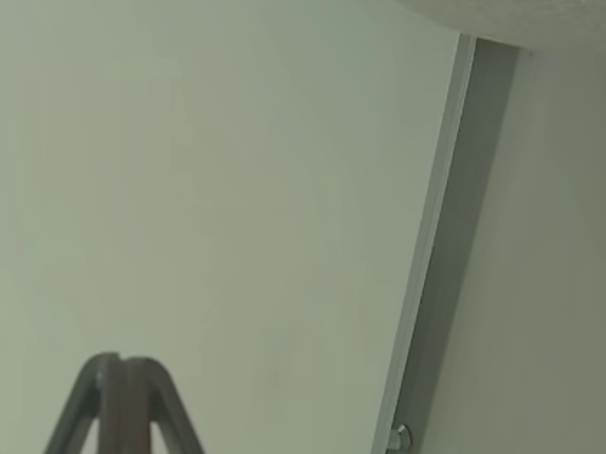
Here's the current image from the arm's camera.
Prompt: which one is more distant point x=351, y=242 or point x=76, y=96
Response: point x=351, y=242

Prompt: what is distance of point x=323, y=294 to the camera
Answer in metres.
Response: 0.836

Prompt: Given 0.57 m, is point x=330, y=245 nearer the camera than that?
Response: No

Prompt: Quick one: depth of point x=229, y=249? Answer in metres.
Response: 0.782

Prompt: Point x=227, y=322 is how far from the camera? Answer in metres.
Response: 0.808

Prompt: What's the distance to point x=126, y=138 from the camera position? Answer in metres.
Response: 0.711

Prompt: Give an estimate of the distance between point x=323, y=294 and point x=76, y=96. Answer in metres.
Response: 0.353

